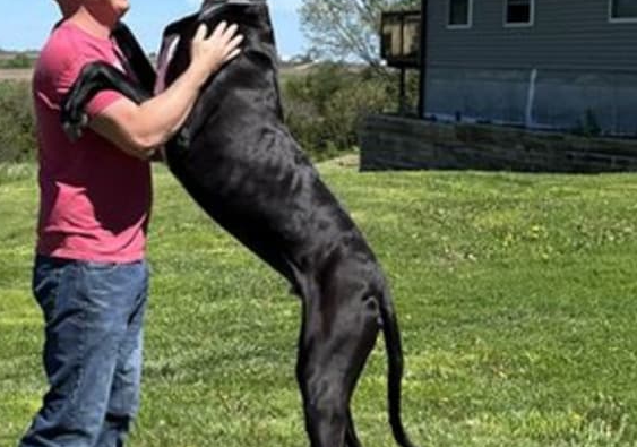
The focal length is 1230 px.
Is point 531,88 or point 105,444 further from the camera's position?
point 531,88

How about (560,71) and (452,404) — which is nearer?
(452,404)

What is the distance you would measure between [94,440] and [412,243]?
805 cm

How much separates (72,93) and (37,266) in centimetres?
54

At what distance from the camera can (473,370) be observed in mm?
6743

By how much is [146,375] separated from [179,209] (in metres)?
7.48

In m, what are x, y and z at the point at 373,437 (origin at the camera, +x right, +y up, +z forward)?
(0.24, -0.93, 5.47)

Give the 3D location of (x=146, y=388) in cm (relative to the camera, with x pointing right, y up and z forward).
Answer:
(-92, -89, 660)

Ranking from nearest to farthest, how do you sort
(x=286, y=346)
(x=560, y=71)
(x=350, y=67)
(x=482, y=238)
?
(x=286, y=346)
(x=482, y=238)
(x=560, y=71)
(x=350, y=67)

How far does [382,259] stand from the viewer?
35.7 feet

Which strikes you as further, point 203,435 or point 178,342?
point 178,342

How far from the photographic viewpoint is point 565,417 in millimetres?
5737

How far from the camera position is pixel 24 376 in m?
7.17

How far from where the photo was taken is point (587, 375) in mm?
6560

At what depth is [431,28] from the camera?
983 inches

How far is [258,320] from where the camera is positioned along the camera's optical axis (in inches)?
345

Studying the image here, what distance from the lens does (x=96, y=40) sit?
3.46 m

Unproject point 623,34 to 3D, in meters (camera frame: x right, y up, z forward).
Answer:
(4.75, 2.95, 19.40)

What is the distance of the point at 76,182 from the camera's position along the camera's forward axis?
3.45 meters

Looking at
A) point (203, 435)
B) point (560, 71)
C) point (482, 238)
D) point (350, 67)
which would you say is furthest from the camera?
point (350, 67)

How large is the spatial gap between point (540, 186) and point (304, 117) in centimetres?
3085

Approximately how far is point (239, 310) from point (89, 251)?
226 inches

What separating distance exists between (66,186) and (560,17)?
60.2ft
